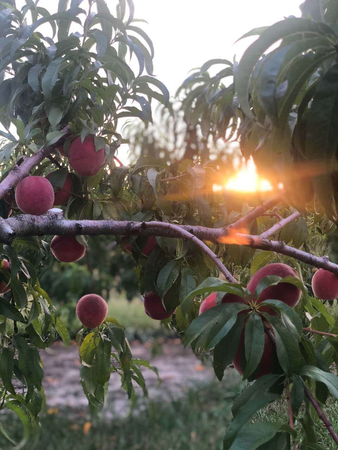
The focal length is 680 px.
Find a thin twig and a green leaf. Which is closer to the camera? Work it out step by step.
Thin twig: at (255, 213), depth ≈ 105.0 cm
Green leaf: at (264, 45), depth ≈ 75.4 cm
Comparison: 75.4 < 105.0
Closer to the camera: green leaf
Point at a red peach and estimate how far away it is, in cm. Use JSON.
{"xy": [224, 300], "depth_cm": 88.4}
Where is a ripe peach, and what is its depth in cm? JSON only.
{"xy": [278, 289], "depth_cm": 91.2}
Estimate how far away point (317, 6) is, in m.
0.778
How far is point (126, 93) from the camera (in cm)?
118.7
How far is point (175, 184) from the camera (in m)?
1.152
